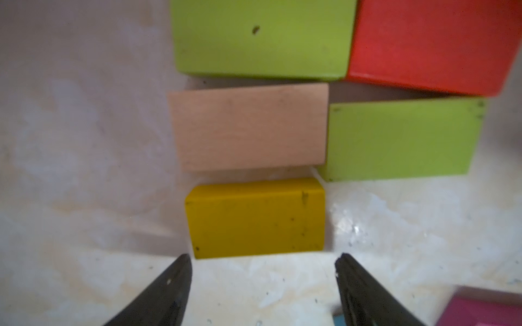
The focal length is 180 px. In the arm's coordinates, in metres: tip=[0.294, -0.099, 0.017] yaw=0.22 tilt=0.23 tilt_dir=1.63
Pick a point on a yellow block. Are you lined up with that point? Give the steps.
Yellow block: at (255, 217)
Going straight down, the gripper lands at: (263, 252)
Offset right in the picture ≈ -0.004 m
Offset up in the picture ≈ 0.030 m
Picture right, in the arm's axes = (cos(yaw), sin(yaw)) = (cos(0.22), sin(0.22)) = (0.976, 0.218)
Picture up, in the arm's axes = (-sin(yaw), cos(yaw)) = (-0.218, 0.976)
Move = offset right × picture right + offset up × picture up = -0.004 × (0.976, 0.218) + 0.030 × (-0.218, 0.976) = (-0.010, 0.028) m
New position = tip + move = (0.294, -0.099) + (-0.010, 0.028) = (0.284, -0.071) m
Distance to move = √((-0.010)² + 0.028²) = 0.030 m
Lined up (within 0.02 m)? 0.030 ≥ 0.02, so no
